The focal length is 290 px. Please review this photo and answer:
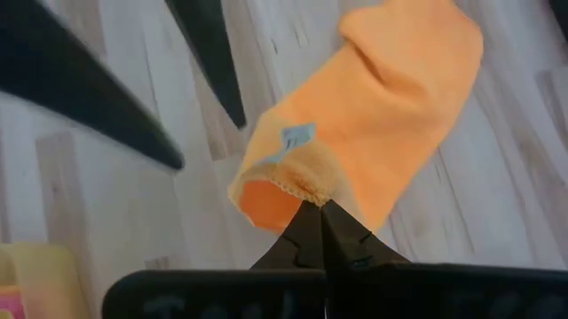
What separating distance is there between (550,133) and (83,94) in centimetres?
39.6

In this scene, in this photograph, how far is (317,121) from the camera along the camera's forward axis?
0.294 m

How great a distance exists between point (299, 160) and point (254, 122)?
19.6 cm

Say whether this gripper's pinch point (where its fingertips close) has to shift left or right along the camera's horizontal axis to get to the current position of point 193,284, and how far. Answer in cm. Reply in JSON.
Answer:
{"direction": "left", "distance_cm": 2.2}

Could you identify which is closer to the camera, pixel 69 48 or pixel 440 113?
pixel 69 48

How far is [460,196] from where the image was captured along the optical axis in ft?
0.942

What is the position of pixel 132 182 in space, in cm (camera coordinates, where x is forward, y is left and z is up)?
(29.2, 15.5, -2.2)

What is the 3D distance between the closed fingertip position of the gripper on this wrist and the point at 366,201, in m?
0.186

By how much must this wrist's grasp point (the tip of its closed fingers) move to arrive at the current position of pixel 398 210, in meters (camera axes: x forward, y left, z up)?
(0.177, -0.102, -0.030)

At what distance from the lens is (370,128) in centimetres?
29.9

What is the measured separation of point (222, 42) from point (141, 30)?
0.290 meters

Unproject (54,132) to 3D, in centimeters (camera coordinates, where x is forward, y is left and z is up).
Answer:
(30.1, 24.3, 3.1)

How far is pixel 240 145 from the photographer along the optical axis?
0.297 metres

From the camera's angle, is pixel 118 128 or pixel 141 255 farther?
pixel 141 255

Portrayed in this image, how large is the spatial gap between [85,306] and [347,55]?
0.359 metres

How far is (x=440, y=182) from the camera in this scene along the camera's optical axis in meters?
0.290

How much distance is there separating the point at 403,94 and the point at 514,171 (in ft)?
0.448

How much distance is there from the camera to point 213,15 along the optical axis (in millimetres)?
85

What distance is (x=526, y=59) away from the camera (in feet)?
1.015

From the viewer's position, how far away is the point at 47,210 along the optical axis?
0.944ft

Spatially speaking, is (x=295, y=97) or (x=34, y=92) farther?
(x=295, y=97)

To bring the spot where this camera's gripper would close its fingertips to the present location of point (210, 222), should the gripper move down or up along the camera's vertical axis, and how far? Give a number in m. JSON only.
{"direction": "down", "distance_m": 0.042}

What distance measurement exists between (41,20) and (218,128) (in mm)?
224

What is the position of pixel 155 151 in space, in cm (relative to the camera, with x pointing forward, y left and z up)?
(10.0, 4.5, 0.3)

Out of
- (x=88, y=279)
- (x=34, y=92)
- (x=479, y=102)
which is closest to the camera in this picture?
(x=34, y=92)

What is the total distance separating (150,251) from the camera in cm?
28.1

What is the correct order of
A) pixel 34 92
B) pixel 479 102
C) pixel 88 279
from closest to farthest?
pixel 34 92
pixel 88 279
pixel 479 102
